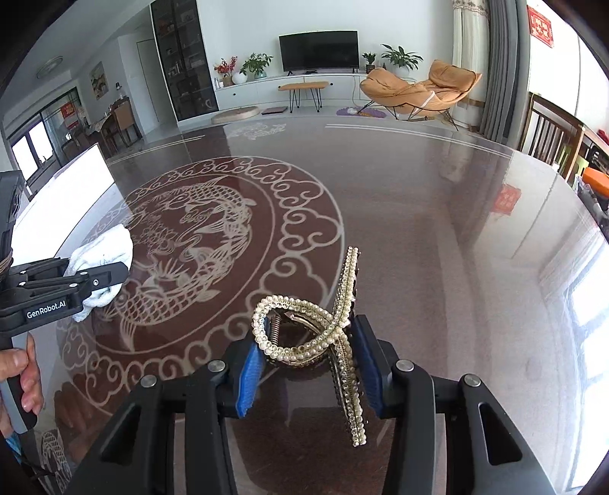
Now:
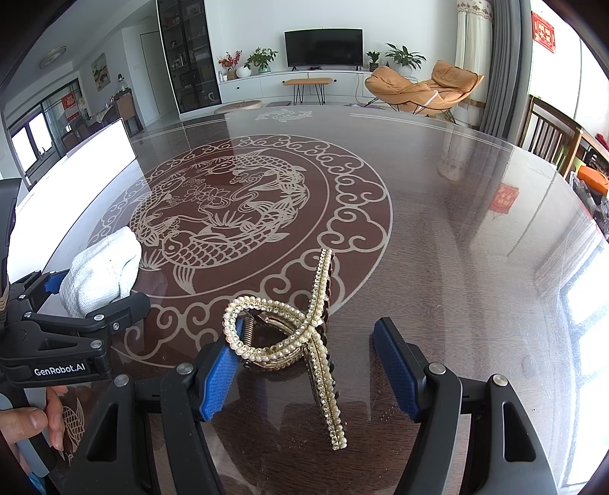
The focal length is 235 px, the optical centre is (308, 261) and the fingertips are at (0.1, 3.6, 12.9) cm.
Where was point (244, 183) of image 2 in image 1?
[192, 223]
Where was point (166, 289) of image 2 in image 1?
[114, 342]
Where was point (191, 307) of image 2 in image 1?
[131, 365]
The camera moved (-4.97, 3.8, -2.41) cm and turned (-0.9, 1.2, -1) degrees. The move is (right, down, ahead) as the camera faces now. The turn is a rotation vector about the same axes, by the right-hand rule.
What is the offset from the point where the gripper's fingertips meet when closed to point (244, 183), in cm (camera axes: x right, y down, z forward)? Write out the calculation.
Same point in image 1: (192, 223)
Lens distortion: too large to triangulate
Depth by eye ≈ 22.6 cm
Right of the camera ≈ -6.6 cm
Down from the camera ≈ -8.0 cm
Offset = (right, down, depth) − fingertips = (-6.6, -8.0, 22.6) − (0.1, 3.6, 12.9) = (-6.7, -11.6, 9.7) cm
Between the fingers? no
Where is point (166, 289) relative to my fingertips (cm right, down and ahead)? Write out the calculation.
Same point in image 1: (114, 342)
Lens distortion: too large to triangulate
Depth by eye ≈ 14.9 cm
Right of the camera ≈ -10.5 cm
Down from the camera ≈ 2.1 cm
Offset = (right, down, depth) − fingertips = (-10.5, 2.1, 14.9) − (0.1, 3.6, 12.9) = (-10.6, -1.5, 2.0) cm
Between the fingers? no
